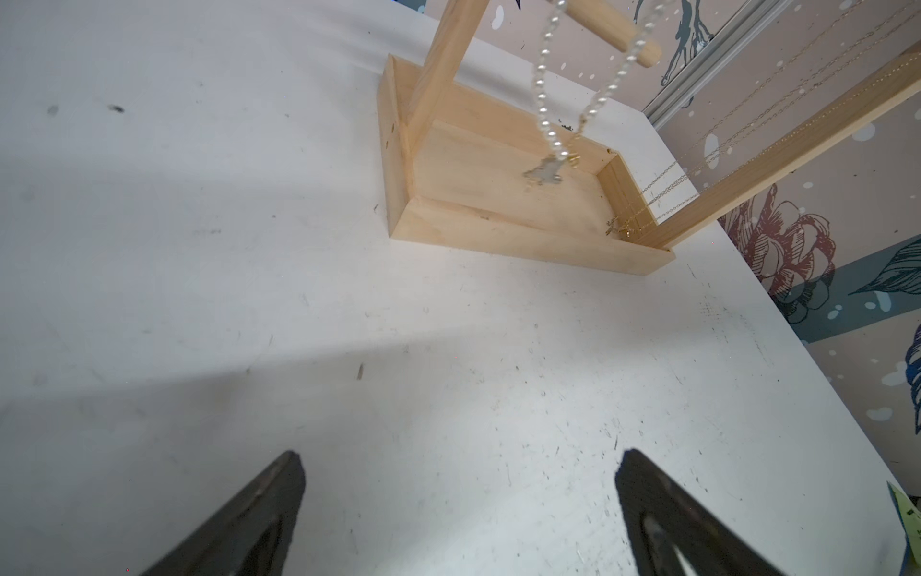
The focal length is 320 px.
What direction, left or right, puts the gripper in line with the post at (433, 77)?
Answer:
For the post at (433, 77), it's left.
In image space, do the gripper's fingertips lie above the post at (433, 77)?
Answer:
No.
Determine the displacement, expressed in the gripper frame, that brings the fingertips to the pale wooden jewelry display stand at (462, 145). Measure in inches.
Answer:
It needs 0.2 inches right, 2.2 inches up and 10.9 inches forward.
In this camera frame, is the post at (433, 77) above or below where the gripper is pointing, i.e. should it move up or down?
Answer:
Move up in the image.
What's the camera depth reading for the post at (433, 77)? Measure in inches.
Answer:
The post at (433, 77) sits about 8.1 inches away.
